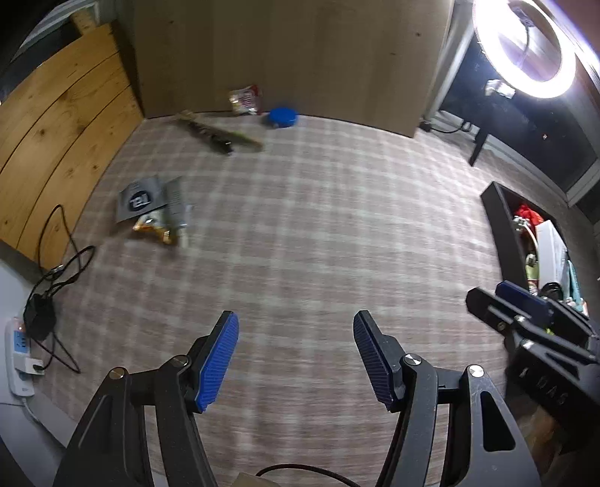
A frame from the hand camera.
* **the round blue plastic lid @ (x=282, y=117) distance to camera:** 341 millimetres
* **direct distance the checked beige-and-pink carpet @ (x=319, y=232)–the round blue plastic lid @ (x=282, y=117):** 221 millimetres
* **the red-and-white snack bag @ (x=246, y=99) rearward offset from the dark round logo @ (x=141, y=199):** 78 millimetres
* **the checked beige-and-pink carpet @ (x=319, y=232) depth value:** 270 millimetres
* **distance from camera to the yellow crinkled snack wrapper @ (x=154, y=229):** 248 millimetres
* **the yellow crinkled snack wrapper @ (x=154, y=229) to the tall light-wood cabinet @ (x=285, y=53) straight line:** 329 millimetres
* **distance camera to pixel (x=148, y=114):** 344 millimetres
